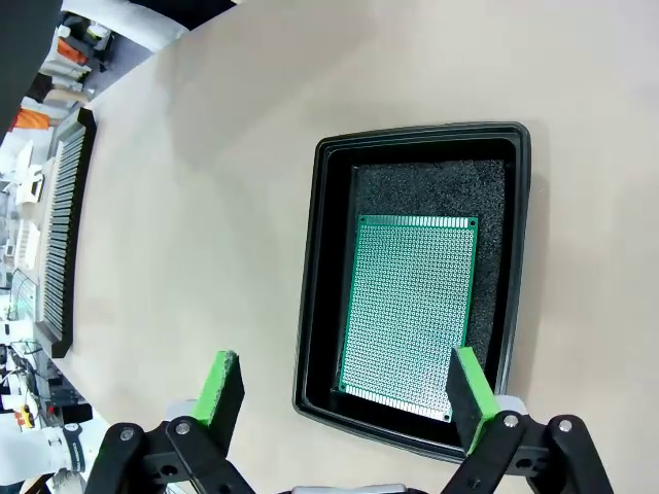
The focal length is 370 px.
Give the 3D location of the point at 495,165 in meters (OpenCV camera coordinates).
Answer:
(0.097, -0.052, 0.198)

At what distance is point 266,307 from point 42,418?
2025mm

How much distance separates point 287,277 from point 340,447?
13.8 cm

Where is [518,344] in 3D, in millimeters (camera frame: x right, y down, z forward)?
(109, 52, 192)

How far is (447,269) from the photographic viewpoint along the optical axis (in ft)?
0.693

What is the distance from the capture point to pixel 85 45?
2.650 metres

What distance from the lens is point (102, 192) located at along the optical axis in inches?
20.71

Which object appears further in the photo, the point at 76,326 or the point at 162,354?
the point at 76,326

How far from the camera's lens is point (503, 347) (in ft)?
0.580

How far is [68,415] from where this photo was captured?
1.652 m

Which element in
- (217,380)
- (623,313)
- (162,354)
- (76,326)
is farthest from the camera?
(76,326)

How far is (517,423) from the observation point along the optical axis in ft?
0.312

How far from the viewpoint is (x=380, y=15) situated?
260 millimetres

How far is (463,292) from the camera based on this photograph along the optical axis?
204mm

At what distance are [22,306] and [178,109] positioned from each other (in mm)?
1955

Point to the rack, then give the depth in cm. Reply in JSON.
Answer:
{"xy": [65, 237], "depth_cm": 57.1}

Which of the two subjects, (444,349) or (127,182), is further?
(127,182)

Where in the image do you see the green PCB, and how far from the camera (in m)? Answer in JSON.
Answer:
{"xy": [411, 312], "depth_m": 0.222}

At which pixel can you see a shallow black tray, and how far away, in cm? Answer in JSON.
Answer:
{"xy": [324, 258], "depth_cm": 24.2}

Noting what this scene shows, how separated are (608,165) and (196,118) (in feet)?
1.300
